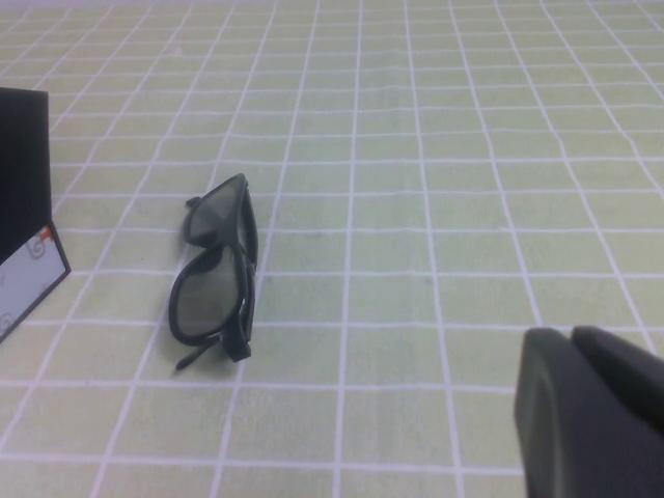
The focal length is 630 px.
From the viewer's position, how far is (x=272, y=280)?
14.17 inches

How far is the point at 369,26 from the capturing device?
679 millimetres

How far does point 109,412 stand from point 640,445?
26.5 centimetres

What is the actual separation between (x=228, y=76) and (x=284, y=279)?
0.307 metres

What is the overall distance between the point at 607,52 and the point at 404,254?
1.194ft

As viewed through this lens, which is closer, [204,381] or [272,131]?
[204,381]

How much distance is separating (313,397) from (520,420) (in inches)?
7.21

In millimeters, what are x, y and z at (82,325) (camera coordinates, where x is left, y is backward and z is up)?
(131, -337, -33)

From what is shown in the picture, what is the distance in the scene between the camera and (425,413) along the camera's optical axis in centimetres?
28.4

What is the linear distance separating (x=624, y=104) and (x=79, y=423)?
0.464 metres

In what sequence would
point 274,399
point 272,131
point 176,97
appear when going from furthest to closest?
point 176,97
point 272,131
point 274,399

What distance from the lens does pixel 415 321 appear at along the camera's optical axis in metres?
0.330

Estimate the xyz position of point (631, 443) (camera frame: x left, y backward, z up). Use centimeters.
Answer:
(-3.3, -7.0, -2.0)

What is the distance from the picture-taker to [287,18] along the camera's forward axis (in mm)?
707

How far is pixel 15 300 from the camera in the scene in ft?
1.098

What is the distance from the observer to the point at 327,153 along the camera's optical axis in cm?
47.3

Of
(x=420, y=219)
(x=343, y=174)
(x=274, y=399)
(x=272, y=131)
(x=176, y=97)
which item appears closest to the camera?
(x=274, y=399)

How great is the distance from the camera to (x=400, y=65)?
59.5 cm

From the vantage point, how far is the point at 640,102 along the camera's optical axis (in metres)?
0.515

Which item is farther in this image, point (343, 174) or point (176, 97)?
point (176, 97)

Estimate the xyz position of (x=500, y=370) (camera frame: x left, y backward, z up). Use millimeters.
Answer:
(-82, -302, -52)

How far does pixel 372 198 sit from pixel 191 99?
0.227 metres

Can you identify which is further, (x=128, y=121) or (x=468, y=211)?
(x=128, y=121)
